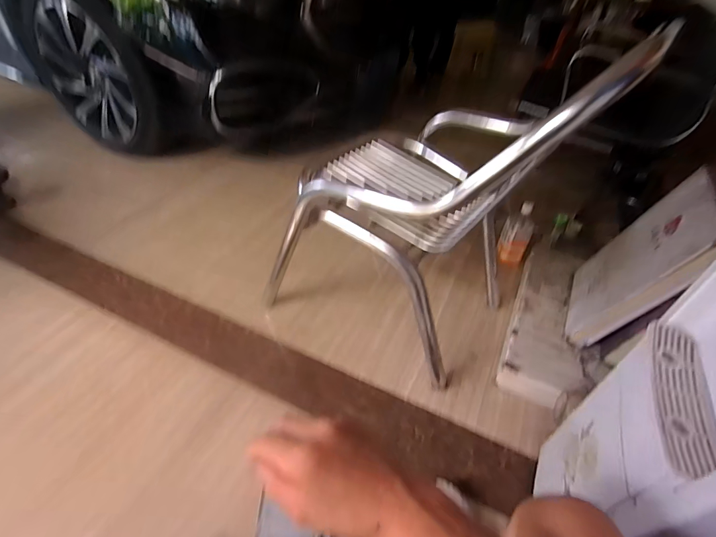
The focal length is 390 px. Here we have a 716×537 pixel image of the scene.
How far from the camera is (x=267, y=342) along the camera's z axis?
3.364 ft

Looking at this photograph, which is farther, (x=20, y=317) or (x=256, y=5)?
(x=256, y=5)

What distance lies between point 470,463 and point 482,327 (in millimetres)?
374

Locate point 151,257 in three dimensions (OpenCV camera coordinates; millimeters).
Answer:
(-725, -38, 1365)

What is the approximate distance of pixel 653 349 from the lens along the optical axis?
2.262ft

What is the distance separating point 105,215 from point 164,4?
809 millimetres

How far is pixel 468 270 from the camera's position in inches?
50.17

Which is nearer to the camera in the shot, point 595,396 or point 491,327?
point 595,396

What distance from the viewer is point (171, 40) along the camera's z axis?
62.51 inches

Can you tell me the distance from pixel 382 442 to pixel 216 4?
1541 mm

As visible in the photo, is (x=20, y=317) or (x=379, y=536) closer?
(x=379, y=536)

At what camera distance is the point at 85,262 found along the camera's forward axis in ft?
4.148

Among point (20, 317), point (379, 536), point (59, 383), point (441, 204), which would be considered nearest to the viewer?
point (379, 536)

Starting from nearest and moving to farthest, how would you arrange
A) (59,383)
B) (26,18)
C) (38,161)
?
(59,383) → (26,18) → (38,161)

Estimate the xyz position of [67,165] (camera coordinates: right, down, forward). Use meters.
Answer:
(-1.268, -0.452, 1.696)

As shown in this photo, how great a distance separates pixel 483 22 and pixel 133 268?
2.190 meters

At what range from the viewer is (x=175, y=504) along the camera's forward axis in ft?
2.474

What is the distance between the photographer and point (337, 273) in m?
1.218

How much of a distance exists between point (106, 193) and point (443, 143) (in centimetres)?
138.3

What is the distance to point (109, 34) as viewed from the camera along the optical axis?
140.3cm

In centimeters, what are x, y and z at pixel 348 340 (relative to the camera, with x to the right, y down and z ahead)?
(-2.7, 20.2, 108.9)

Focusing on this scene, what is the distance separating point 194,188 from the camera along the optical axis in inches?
62.98

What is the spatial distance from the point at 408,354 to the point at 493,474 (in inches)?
13.19
